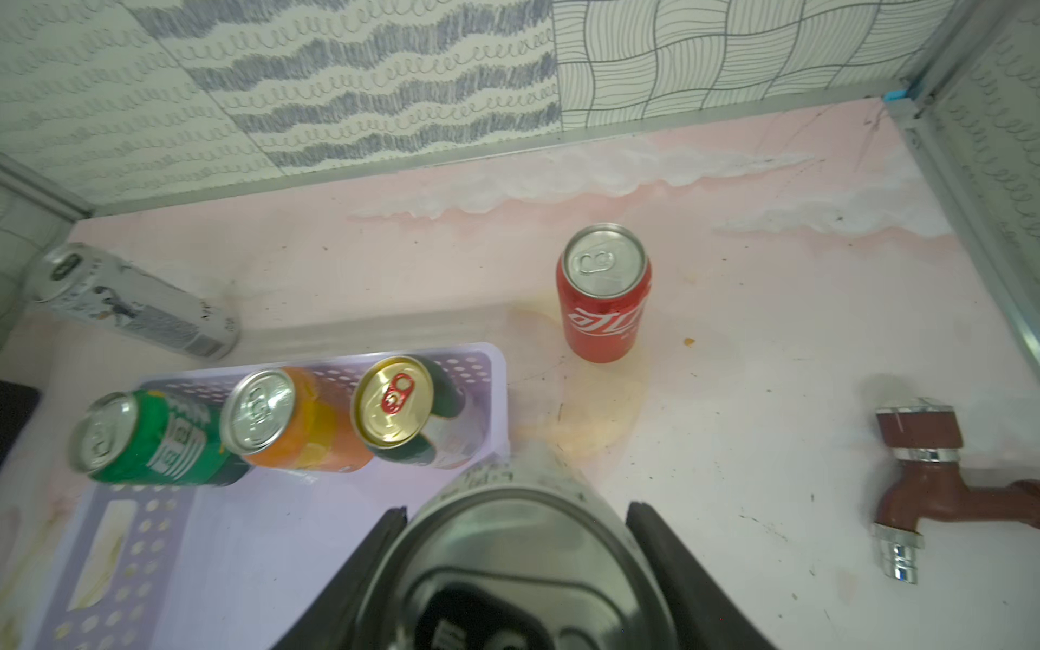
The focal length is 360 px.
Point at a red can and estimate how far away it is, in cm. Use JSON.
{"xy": [604, 262], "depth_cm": 24.1}
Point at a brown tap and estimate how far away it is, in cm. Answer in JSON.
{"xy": [929, 493], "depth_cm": 23.4}
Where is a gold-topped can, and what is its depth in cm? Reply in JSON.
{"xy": [417, 418], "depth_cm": 21.9}
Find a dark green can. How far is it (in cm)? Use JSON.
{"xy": [146, 436], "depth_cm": 26.4}
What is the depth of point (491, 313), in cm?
37.2
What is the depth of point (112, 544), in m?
0.349
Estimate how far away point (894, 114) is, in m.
0.387
